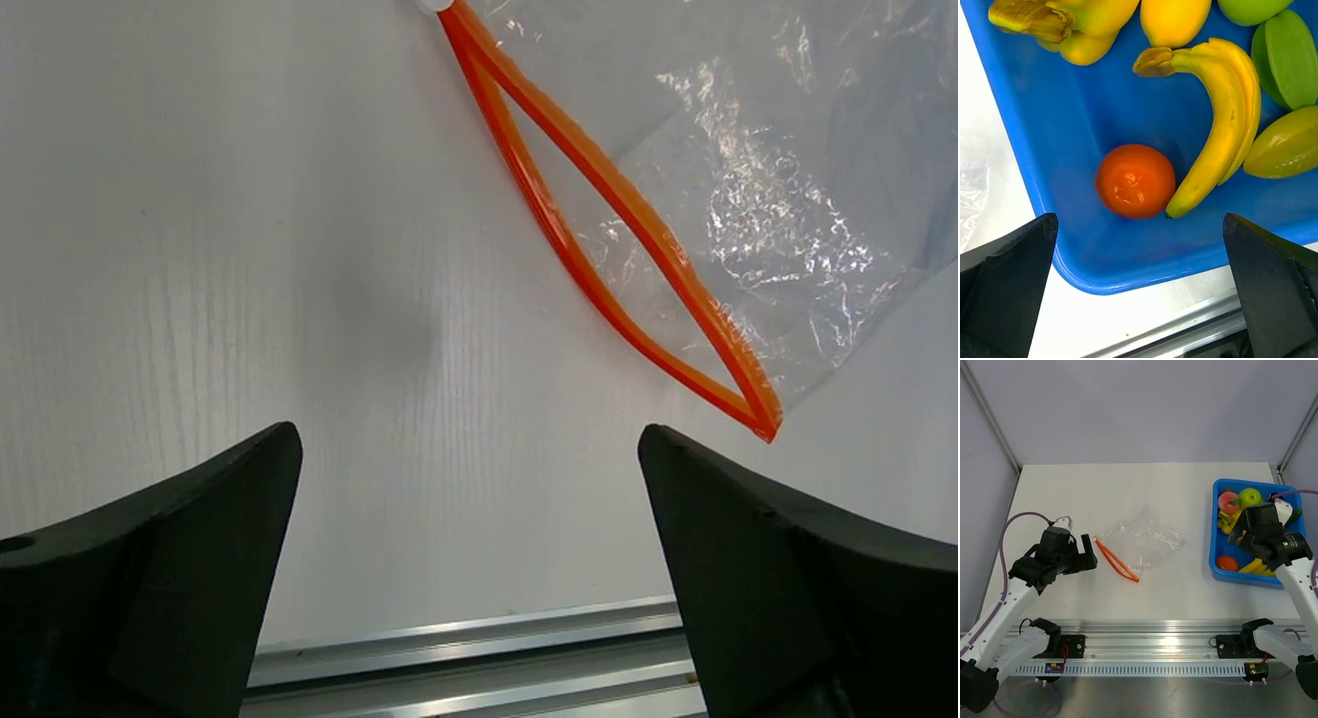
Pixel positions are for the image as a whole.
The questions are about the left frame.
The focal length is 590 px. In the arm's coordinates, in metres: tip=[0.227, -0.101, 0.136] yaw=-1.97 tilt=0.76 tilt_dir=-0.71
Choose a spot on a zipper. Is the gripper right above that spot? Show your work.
Zipper: pixel (599, 224)
Going straight down, the gripper lands at: (400, 365)
Offset right in the image ≈ 0.096 m
Offset up in the image ≈ 0.066 m
Image right, in the arm's axes = (cos(yaw), sin(yaw)) = (cos(-1.97), sin(-1.97)) = (-0.389, -0.921)
Image up, in the arm's axes = (-sin(yaw), cos(yaw)) = (0.921, -0.389)
Move = offset right × image right + offset up × image up = 0.096 × (-0.389, -0.921) + 0.066 × (0.921, -0.389) = (0.023, -0.114) m
Target = tip + move = (0.227, -0.101) + (0.023, -0.114) = (0.250, -0.215) m
Length of the move = √(0.023² + (-0.114)²) = 0.116 m
Lined up (within 0.02 m)? 0.116 ≥ 0.02, so no
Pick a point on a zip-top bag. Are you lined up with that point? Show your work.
Zip-top bag: pixel (749, 194)
Going straight down, the gripper lands at: (400, 365)
Offset right in the image ≈ 0.182 m
Offset up in the image ≈ 0.084 m
Image right, in the arm's axes = (cos(yaw), sin(yaw)) = (cos(-1.97), sin(-1.97)) = (-0.389, -0.921)
Image up, in the arm's axes = (-sin(yaw), cos(yaw)) = (0.921, -0.389)
Move = offset right × image right + offset up × image up = 0.182 × (-0.389, -0.921) + 0.084 × (0.921, -0.389) = (0.007, -0.200) m
Target = tip + move = (0.227, -0.101) + (0.007, -0.200) = (0.234, -0.301) m
Length of the move = √(0.007² + (-0.200)²) = 0.200 m
Lined up (within 0.02 m)? 0.200 ≥ 0.02, so no
